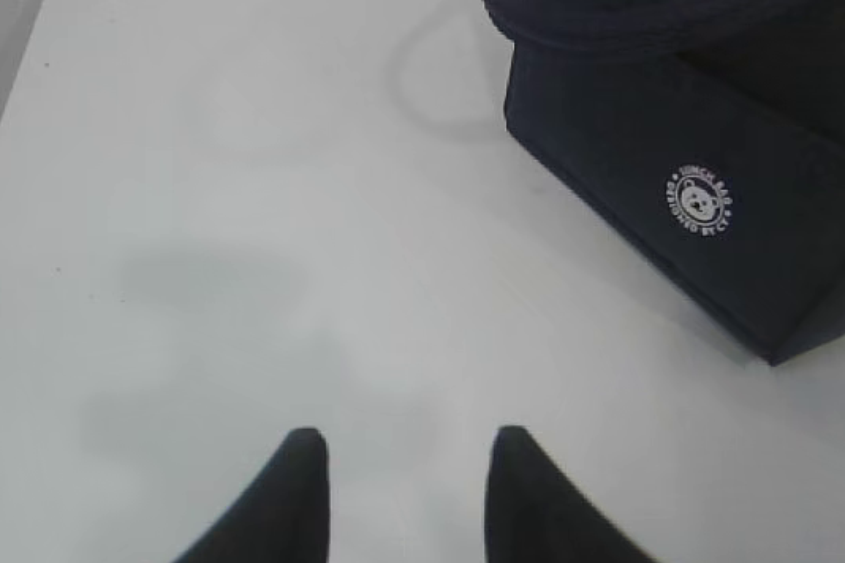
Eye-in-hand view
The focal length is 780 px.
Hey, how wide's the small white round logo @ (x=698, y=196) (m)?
The real-world width of the small white round logo @ (x=698, y=196) is close to 0.034 meters.
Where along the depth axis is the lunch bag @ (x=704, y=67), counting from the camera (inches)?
From where the picture was taken, the lunch bag @ (x=704, y=67) is about 12.4 inches away.
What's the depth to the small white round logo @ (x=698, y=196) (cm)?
The range from the camera to the small white round logo @ (x=698, y=196) is 35.3 centimeters.
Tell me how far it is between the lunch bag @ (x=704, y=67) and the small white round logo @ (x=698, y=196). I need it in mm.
The real-world distance between the lunch bag @ (x=704, y=67) and the small white round logo @ (x=698, y=196) is approximately 63 millimeters.
